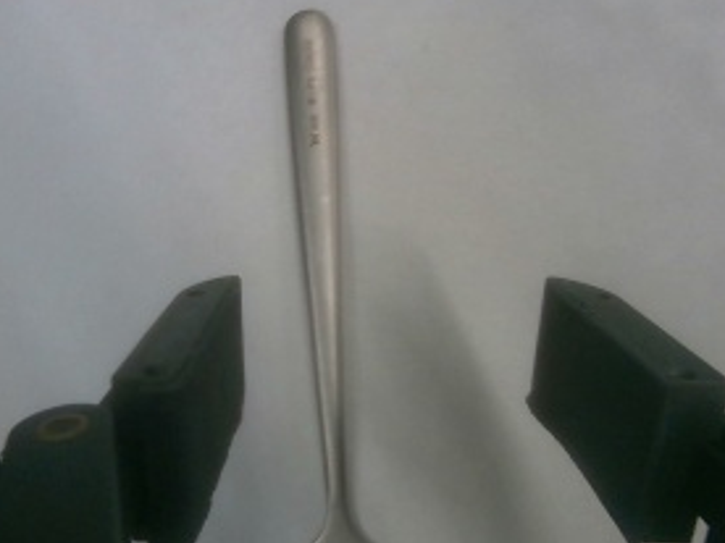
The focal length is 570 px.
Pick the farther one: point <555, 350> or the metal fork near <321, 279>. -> metal fork near <321, 279>
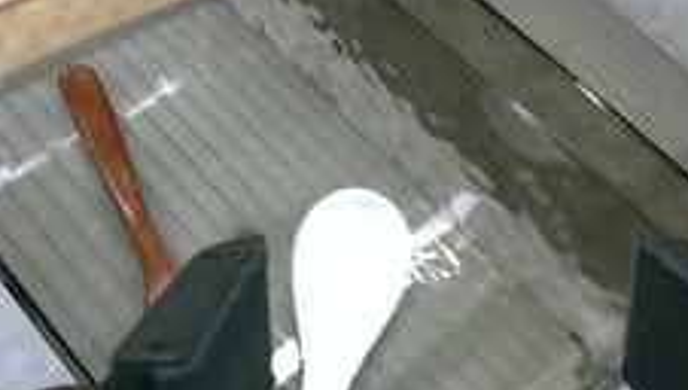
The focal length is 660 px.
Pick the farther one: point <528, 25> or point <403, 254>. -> point <528, 25>
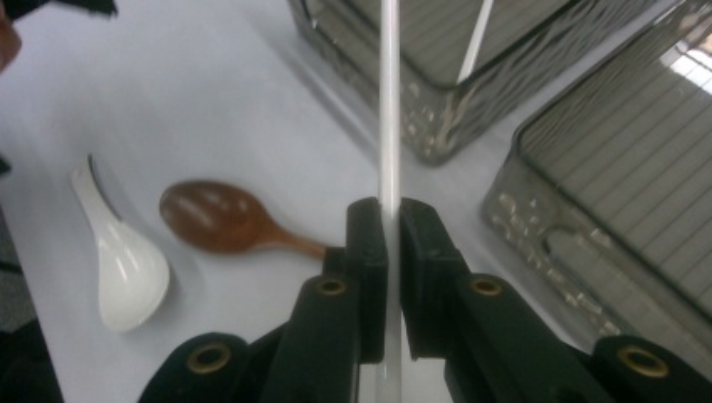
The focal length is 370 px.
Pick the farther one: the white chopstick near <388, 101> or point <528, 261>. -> point <528, 261>
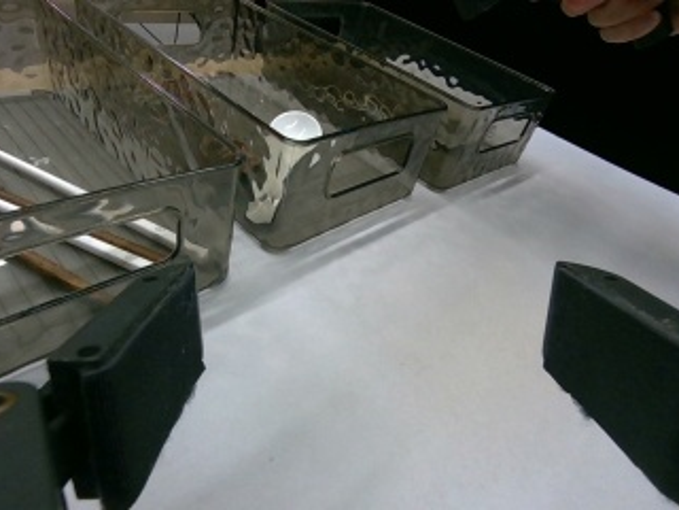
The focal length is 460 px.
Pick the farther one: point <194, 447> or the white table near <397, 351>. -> white table near <397, 351>
